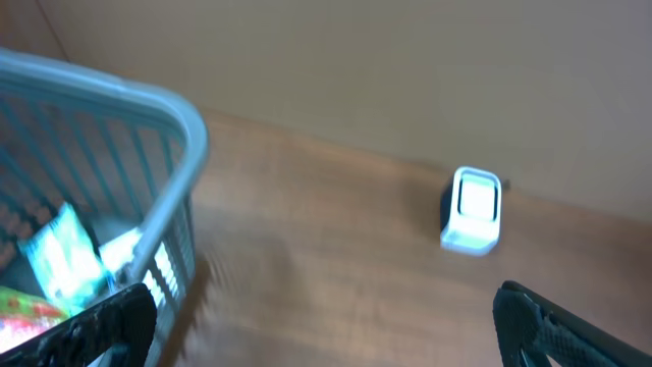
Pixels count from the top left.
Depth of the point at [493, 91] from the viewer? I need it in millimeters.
525 mm from the camera.

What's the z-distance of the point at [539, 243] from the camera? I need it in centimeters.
Its depth is about 63.4 cm.

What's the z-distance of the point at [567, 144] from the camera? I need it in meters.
It's about 0.579 m away.

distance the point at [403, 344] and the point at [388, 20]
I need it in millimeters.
That's roughly 472 mm.

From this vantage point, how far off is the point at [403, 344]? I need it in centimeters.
I'd say 49.0 cm.

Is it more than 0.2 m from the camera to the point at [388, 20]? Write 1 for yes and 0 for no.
1

